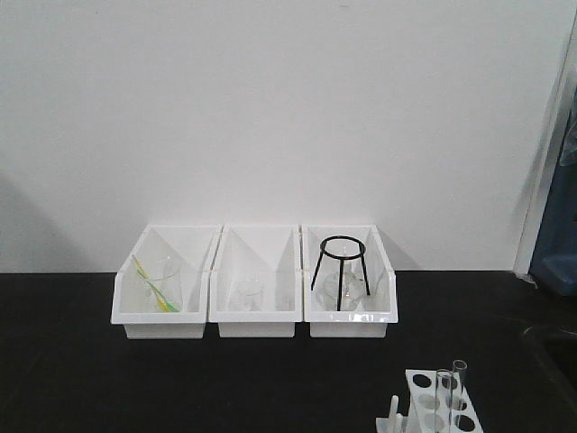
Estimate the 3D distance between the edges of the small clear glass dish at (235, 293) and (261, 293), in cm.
4.9
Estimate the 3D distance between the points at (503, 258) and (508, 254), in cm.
1.3
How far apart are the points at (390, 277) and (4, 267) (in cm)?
80.1
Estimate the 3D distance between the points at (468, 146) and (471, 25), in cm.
21.8
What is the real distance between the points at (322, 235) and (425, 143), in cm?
26.9
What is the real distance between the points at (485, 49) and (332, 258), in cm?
48.3
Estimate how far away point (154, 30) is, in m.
0.77
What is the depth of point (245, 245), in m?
0.92
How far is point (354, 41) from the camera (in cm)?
77.2
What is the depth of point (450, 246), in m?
0.95
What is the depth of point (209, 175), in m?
0.87
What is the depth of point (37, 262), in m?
0.94
